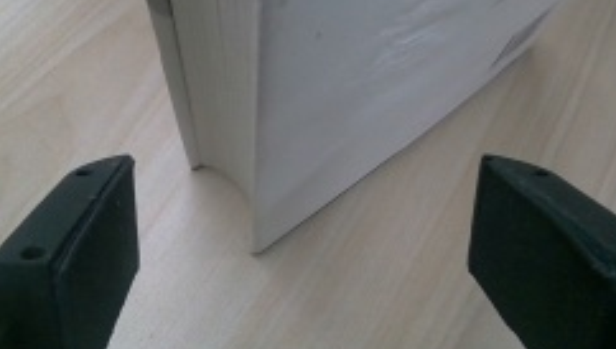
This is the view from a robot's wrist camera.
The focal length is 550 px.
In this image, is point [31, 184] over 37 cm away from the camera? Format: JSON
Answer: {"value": false}
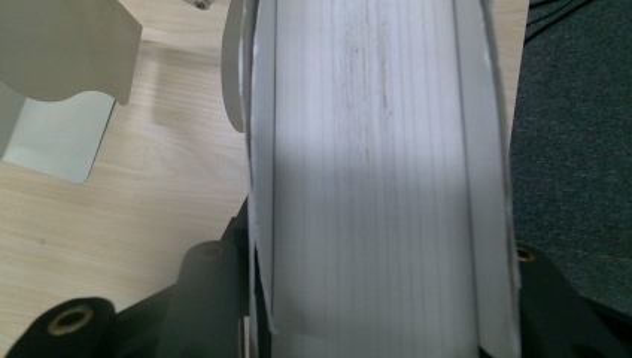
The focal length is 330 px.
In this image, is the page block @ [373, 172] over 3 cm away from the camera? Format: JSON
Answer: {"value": true}
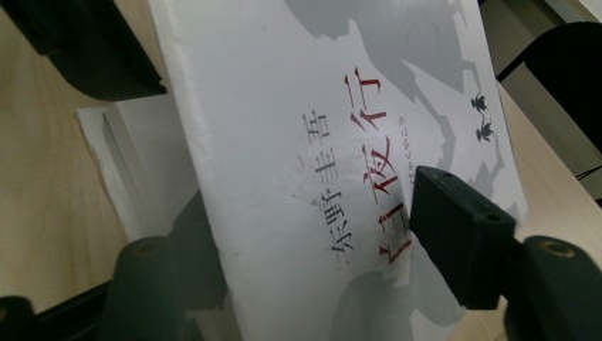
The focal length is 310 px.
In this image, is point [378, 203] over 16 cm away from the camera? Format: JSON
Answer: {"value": false}
